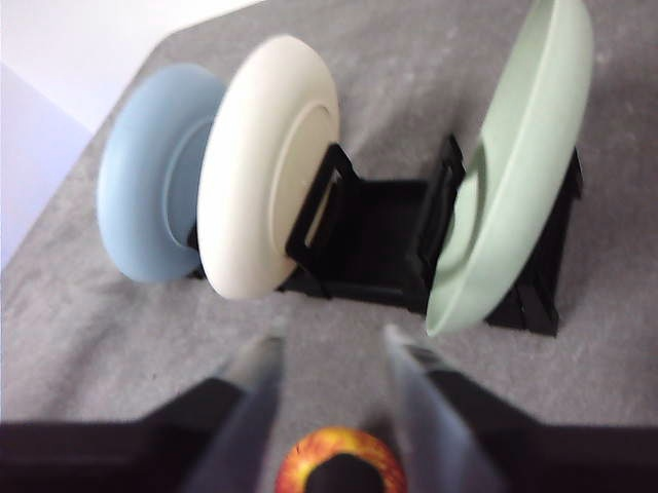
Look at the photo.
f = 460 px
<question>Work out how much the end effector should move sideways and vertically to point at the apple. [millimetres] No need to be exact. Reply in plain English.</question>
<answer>1 mm right and 126 mm down, then it's aligned.</answer>
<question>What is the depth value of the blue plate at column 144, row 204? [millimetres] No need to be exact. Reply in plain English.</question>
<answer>That's 363 mm.</answer>
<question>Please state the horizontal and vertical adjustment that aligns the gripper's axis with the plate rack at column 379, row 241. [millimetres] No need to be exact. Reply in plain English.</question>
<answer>In the gripper frame, pointing the fingers straight at the plate rack at column 379, row 241 calls for a shift of 37 mm right and 68 mm down.</answer>
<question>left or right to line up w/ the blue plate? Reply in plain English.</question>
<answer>Hmm, left.</answer>
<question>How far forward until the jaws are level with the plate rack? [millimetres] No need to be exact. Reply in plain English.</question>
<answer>About 253 mm along the axis.</answer>
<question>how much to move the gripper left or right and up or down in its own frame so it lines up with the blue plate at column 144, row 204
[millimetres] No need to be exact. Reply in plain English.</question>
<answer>To center the blue plate at column 144, row 204 on the tool axis, the gripper moves 150 mm left and 30 mm down.</answer>
